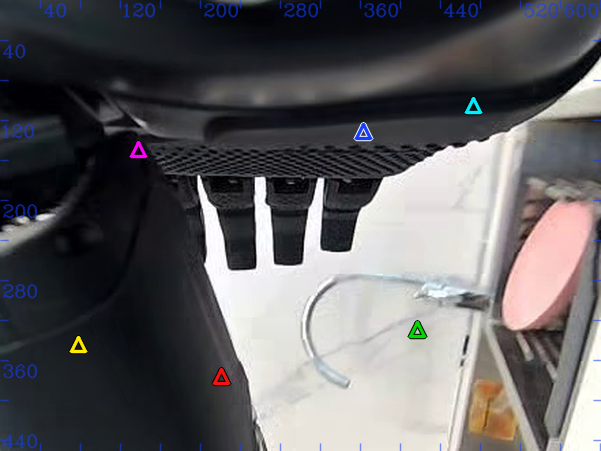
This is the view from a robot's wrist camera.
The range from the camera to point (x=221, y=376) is 0.074 m.
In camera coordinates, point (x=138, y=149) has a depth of 0.063 m.
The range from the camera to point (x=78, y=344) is 0.051 m.
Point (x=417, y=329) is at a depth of 0.773 m.
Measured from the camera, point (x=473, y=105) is 0.065 m away.
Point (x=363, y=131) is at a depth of 0.070 m.
